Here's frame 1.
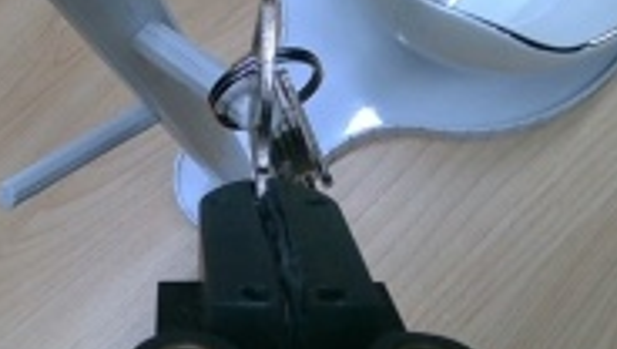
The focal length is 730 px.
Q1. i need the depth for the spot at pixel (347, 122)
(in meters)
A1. It's about 0.33 meters away.

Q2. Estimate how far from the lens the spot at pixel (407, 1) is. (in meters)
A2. About 0.27 meters.

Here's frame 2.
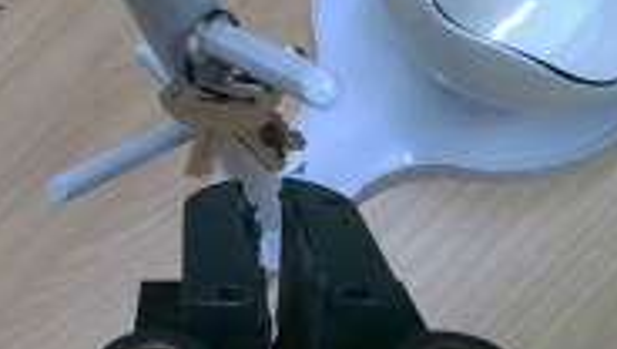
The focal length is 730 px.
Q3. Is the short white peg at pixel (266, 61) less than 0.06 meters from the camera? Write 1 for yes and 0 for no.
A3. 0

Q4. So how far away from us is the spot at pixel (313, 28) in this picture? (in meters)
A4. Approximately 0.37 meters.

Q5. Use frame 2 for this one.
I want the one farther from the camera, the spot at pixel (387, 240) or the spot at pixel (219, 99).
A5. The spot at pixel (387, 240) is further away.

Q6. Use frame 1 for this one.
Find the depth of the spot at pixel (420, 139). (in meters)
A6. 0.35 meters, roughly.

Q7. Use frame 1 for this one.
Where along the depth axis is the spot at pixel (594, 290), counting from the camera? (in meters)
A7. Maybe 0.33 meters.

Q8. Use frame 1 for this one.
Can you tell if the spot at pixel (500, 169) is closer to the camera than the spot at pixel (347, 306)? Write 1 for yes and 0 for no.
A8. 0

